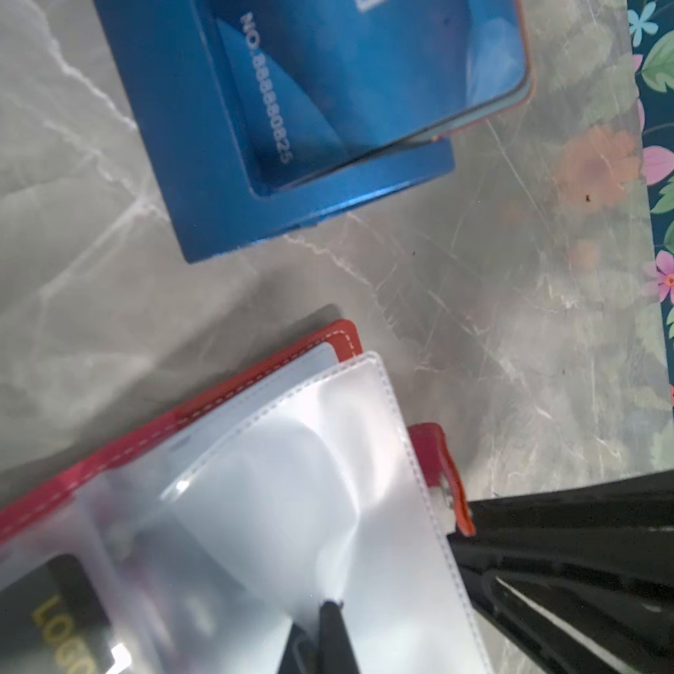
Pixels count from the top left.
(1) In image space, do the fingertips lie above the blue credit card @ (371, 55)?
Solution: no
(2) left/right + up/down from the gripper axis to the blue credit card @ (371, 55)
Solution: 8 mm to the right / 99 mm up
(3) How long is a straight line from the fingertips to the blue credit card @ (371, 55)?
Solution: about 106 mm
